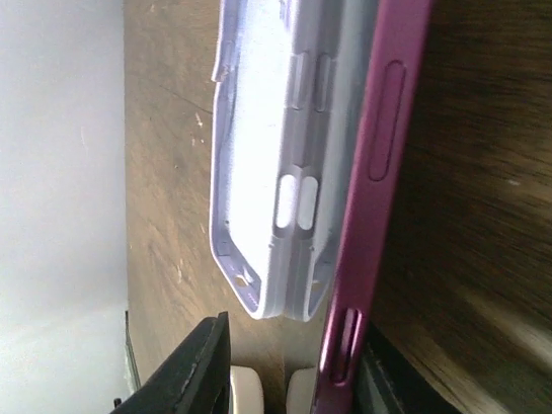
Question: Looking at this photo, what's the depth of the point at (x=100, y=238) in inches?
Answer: approximately 28.2 inches

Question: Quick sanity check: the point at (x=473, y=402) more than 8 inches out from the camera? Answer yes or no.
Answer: no

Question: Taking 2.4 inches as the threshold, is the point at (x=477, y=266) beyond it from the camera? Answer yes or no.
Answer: yes

